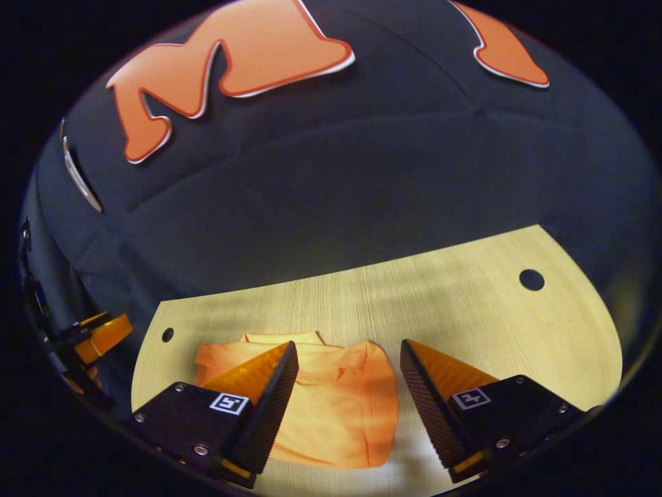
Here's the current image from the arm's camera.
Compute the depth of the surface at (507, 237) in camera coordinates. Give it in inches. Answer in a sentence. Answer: The camera is separated from the surface at (507, 237) by 14.8 in.
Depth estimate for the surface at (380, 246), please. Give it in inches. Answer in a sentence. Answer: The distance from the camera to the surface at (380, 246) is 15.0 in.
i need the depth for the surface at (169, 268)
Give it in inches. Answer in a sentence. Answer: The camera's distance to the surface at (169, 268) comes out to 15.9 in.
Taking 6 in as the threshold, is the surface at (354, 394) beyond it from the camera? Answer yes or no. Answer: Yes.
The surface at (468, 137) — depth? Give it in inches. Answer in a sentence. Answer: The distance between the lens and the surface at (468, 137) is 8.9 in.
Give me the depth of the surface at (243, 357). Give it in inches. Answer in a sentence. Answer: From where the picture was taken, the surface at (243, 357) is about 12.4 in away.
